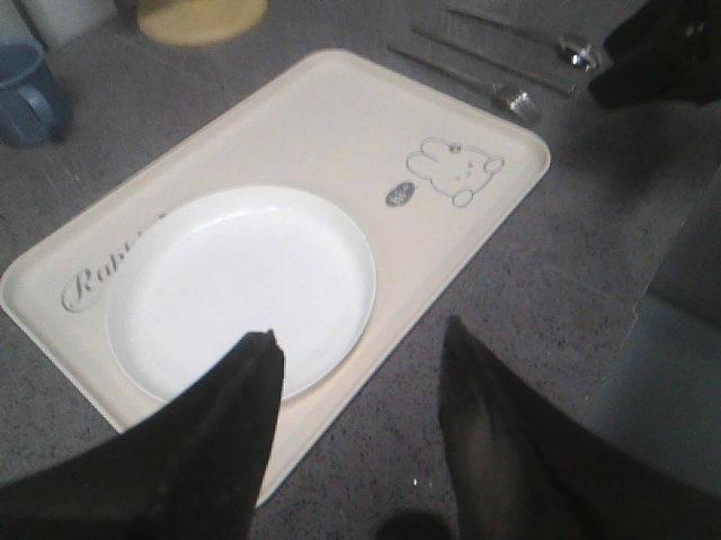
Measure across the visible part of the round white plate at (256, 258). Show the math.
True span ≈ 18.0 cm
Edge pixels: (109, 294), (374, 291)
Apparent span = √((374 − 109)² + (294 − 291)²) = 265 px
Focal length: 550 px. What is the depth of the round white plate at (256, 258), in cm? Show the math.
Distance from the camera = focal length × true span ÷ apparent span = 550 × 18.0 ÷ 265 = 37.4 cm
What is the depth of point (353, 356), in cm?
36.2
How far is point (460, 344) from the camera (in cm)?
11.2
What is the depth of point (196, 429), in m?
0.08
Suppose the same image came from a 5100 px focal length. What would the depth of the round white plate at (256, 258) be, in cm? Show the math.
Distance from the camera = focal length × true span ÷ apparent span = 5100 × 18.0 ÷ 265 = 346.4 cm
